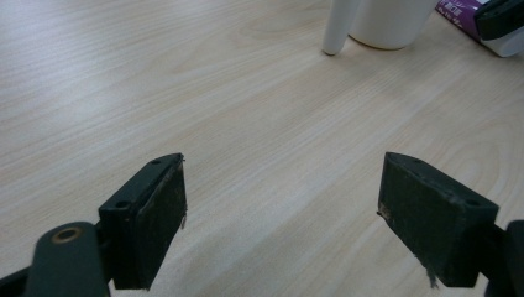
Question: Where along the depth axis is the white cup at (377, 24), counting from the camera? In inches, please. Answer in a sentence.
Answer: The picture puts the white cup at (377, 24) at a depth of 8.6 in.

